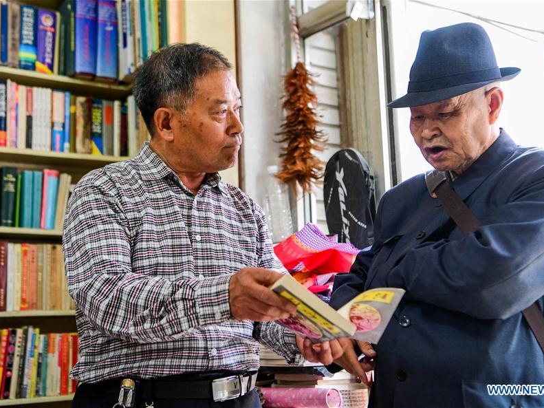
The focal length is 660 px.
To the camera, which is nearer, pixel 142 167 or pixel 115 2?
pixel 142 167

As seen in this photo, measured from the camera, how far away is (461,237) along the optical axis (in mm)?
1419

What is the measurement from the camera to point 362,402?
2.17 metres

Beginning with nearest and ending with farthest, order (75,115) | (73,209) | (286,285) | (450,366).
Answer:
1. (286,285)
2. (450,366)
3. (73,209)
4. (75,115)

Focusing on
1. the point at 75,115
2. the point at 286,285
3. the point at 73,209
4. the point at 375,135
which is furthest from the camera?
the point at 75,115

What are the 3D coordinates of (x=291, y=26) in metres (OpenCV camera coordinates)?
(0.09, -0.84, 3.14)

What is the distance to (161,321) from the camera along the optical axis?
1.37 metres

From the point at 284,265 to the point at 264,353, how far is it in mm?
312

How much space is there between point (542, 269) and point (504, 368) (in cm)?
21

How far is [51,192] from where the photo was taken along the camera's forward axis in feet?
10.6

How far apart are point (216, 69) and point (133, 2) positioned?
164 centimetres

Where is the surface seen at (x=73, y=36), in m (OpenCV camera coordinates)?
(-0.97, -0.82, 3.27)

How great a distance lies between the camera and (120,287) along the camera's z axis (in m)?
1.41

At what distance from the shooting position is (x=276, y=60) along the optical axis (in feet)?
10.2

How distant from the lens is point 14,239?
10.7 feet

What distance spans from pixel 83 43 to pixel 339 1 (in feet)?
4.23

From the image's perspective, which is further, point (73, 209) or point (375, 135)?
point (375, 135)

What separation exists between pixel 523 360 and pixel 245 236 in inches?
30.8

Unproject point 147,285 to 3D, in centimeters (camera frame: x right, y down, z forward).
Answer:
(-26, 17, 140)

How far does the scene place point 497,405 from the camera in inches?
50.6

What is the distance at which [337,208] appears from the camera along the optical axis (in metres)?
2.67

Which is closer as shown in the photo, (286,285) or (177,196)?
(286,285)

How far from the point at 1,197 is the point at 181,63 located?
68.0 inches
